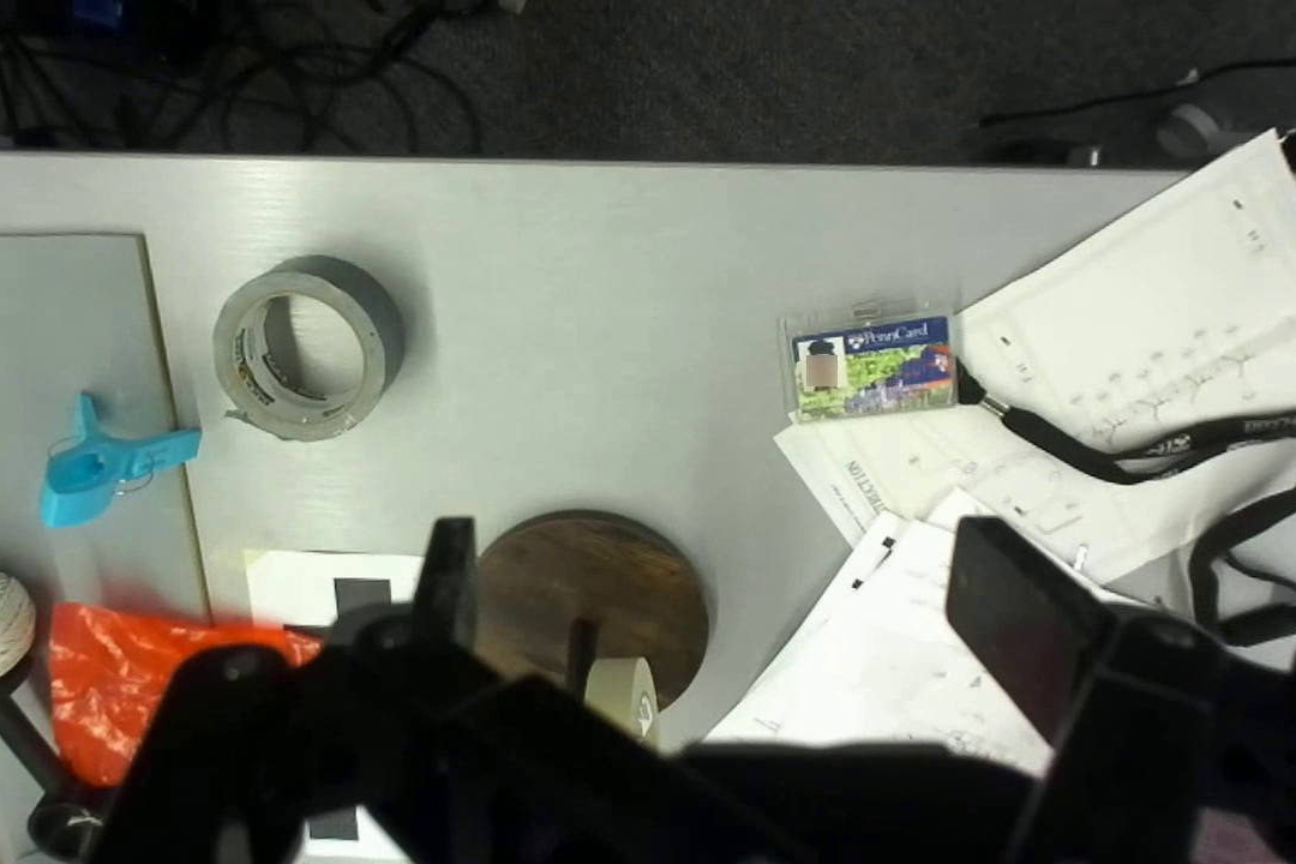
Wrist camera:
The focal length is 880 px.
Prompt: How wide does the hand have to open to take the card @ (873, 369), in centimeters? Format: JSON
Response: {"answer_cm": 5.2}

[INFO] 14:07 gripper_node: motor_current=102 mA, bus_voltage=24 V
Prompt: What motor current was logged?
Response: The logged motor current was 102 mA.

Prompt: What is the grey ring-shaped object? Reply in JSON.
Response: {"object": "roll of tape"}

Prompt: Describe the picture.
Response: A silvery table seen past a black gripper holds a roll of tape, a blue clamp, an ID card on a lanyard, loose papers, a round dark wooden object and a crumpled red plastic item.

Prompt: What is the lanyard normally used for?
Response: wearing an ID card

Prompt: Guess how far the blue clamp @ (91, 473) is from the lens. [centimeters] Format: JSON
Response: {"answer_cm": 52.9}

